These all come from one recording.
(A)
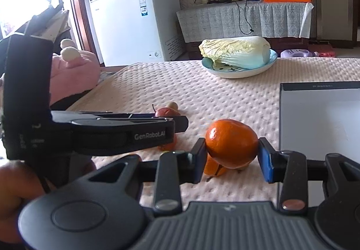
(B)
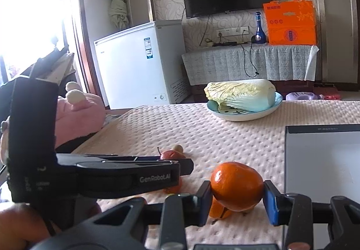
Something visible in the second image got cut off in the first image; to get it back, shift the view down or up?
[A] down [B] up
B
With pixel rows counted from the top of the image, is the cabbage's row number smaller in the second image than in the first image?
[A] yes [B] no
B
